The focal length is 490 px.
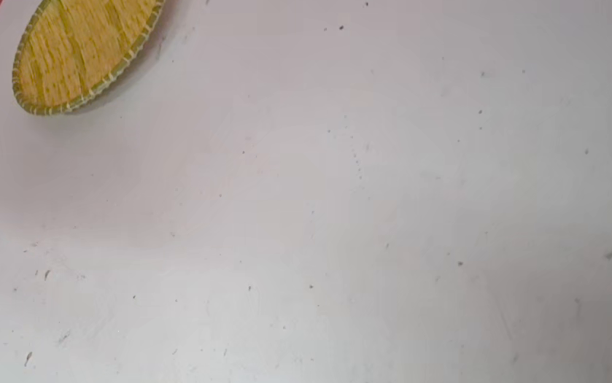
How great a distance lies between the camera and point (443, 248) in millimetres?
274

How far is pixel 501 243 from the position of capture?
26.8cm

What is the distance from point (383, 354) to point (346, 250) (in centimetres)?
5.8

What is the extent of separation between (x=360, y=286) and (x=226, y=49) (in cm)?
21.1

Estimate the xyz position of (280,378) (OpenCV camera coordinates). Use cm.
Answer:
(-1.3, 9.4, 26.0)

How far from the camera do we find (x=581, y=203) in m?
0.268

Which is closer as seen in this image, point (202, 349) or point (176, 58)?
point (202, 349)

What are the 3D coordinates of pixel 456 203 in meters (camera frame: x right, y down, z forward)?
(0.071, 0.009, 0.283)

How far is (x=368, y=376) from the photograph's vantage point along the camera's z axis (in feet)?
0.821

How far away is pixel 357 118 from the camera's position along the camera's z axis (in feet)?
1.075

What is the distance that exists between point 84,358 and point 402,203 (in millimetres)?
219

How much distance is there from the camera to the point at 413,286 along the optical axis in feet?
0.878

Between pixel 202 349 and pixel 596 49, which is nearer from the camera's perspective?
pixel 202 349

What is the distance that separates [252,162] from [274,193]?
0.031 m

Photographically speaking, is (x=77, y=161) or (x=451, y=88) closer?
(x=451, y=88)

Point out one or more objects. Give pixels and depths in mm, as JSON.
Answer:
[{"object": "yellow striped plate", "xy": [95, 22], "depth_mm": 460}]

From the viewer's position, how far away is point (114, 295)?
318 mm

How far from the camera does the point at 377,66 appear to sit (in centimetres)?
34.2
